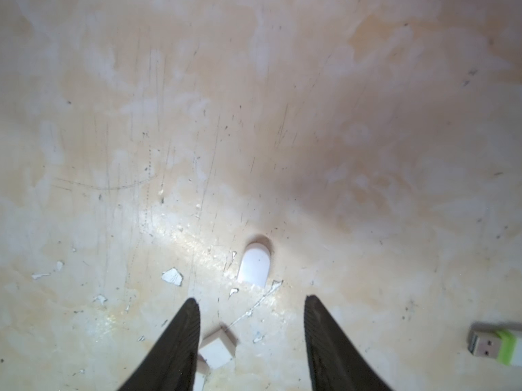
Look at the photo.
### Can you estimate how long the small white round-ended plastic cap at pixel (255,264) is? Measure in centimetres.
2.4 centimetres.

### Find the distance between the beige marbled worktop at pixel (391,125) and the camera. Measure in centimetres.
11.6 centimetres.

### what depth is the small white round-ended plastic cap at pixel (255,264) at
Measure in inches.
5.2 inches.

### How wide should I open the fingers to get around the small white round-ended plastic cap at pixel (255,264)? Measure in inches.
0.7 inches.

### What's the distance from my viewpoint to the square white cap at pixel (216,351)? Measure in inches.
5.7 inches.

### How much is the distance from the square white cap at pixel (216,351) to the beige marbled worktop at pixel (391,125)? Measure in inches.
6.3 inches.

